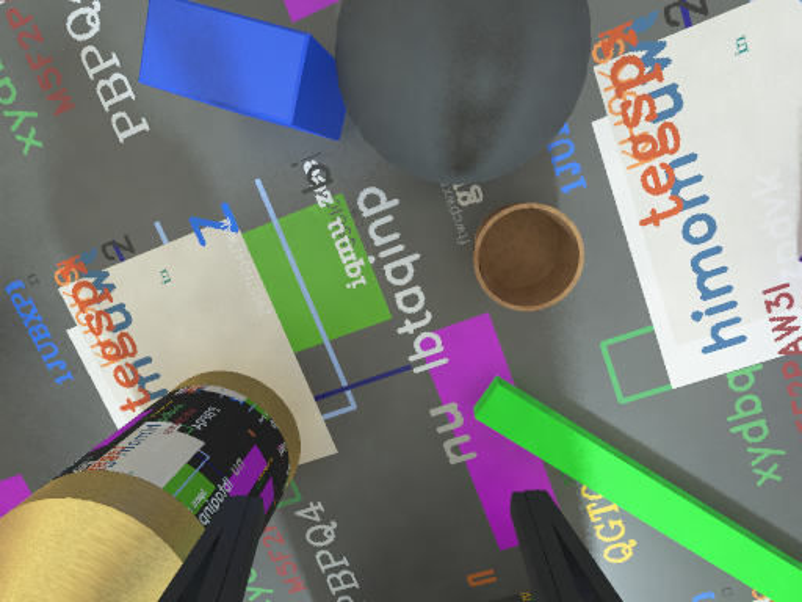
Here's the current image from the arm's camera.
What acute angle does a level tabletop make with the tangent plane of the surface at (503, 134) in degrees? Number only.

48

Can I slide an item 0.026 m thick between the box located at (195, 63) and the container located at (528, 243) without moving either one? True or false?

true

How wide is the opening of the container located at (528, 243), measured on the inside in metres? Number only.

0.030

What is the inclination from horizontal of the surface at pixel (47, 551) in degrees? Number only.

55

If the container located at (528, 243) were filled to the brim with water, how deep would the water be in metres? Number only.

0.025

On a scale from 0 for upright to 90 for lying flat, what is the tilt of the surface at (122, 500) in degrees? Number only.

0

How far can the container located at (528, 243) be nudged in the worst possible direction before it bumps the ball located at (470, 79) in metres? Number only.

0.010

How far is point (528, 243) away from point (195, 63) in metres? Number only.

0.115

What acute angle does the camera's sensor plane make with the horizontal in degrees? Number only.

14

